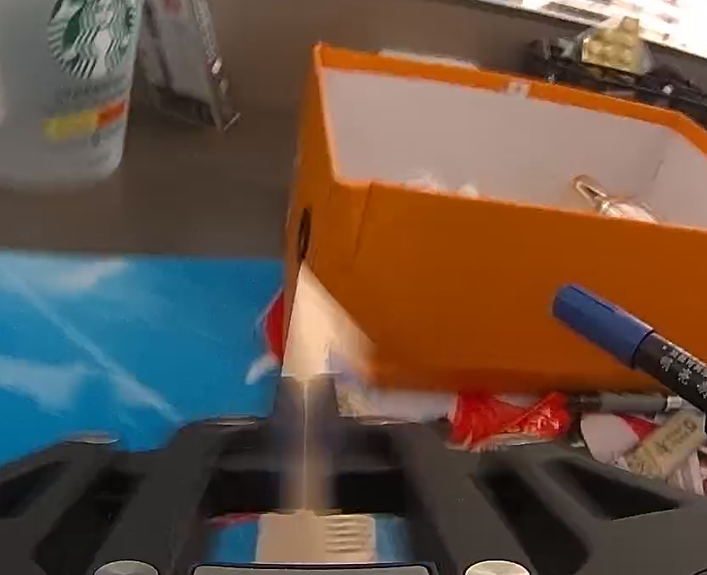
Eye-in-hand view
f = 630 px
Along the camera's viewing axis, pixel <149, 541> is 6.6 centimeters out.
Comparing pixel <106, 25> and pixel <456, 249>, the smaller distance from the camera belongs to pixel <456, 249>.
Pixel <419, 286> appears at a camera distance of 25.8 centimeters.
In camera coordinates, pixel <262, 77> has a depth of 54.3 centimeters.
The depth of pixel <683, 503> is 7.3 centimeters.
